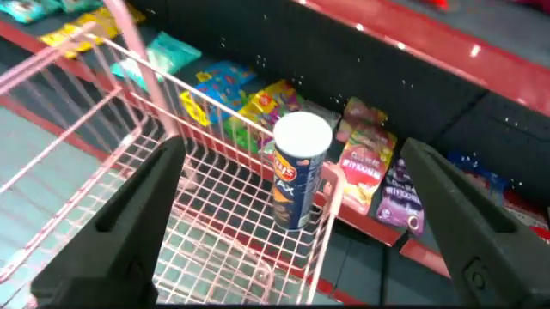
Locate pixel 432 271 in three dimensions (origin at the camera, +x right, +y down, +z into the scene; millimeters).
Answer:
(560, 401, 1006)

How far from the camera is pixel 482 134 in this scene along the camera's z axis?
2.243 ft

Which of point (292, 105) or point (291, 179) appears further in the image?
point (292, 105)

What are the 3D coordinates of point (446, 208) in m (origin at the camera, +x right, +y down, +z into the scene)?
(0.058, 0.016, 0.096)

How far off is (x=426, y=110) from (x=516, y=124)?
7.32 inches

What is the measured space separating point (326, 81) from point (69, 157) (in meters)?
1.074

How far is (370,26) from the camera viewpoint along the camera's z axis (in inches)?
13.28

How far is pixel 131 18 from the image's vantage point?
41.7 centimetres

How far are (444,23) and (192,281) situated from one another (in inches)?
37.02

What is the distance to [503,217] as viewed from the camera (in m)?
0.083

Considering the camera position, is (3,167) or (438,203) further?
(3,167)

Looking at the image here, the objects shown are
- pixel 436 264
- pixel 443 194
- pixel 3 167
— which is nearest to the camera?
pixel 443 194

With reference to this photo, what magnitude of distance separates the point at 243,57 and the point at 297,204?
567 mm

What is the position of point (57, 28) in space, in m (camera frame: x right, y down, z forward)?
(-0.612, -0.368, 0.773)

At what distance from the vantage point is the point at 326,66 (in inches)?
28.77

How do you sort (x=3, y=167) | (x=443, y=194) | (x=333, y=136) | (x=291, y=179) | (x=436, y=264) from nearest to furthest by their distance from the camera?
(x=443, y=194) < (x=291, y=179) < (x=436, y=264) < (x=333, y=136) < (x=3, y=167)

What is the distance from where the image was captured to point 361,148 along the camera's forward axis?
2.227 feet

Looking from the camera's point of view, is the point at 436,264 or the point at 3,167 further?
the point at 3,167

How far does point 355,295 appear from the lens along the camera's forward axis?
0.918 meters

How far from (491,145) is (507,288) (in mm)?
788

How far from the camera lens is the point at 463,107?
65.8 cm

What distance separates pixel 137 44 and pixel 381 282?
980 mm

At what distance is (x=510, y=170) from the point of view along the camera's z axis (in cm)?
72.3
